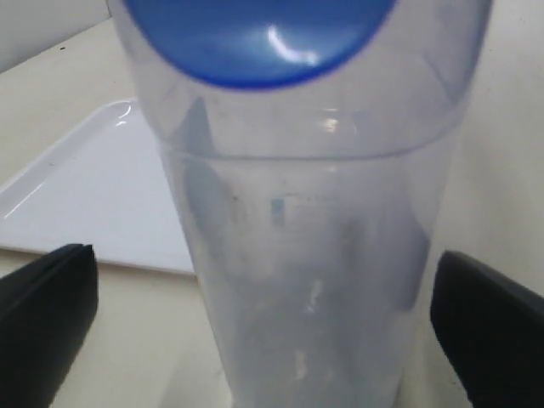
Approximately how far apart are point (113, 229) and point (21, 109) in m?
0.246

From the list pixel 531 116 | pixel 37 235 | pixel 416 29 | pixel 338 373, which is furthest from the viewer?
pixel 416 29

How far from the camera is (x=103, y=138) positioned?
35.3 cm

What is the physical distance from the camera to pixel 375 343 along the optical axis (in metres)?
0.182

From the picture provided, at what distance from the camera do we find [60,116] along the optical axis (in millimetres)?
400

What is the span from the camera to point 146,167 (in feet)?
1.019

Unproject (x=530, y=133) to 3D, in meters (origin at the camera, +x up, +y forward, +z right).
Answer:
(0.038, 0.315, 0.194)

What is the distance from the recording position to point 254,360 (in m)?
0.179

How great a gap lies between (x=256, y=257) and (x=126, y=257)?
7.4cm

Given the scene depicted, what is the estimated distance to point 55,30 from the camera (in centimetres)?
60.2

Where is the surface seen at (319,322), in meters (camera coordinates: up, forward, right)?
(-0.063, 0.191, 0.022)

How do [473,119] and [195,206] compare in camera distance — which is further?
[473,119]

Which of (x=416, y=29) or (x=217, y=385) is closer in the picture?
(x=217, y=385)

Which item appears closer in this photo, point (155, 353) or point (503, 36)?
point (155, 353)

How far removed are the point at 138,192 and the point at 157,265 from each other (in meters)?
0.075

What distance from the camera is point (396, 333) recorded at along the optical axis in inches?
7.30

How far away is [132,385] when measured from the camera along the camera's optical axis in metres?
0.177

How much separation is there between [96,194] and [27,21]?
404 mm

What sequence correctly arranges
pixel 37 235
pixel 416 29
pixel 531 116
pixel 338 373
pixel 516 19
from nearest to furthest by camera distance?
pixel 338 373 < pixel 37 235 < pixel 531 116 < pixel 416 29 < pixel 516 19

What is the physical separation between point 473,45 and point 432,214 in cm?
28.4

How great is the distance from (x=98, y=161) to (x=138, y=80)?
0.155 metres

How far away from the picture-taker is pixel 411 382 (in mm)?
169

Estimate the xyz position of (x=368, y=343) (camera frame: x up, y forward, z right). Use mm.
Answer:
(-69, 182, 42)
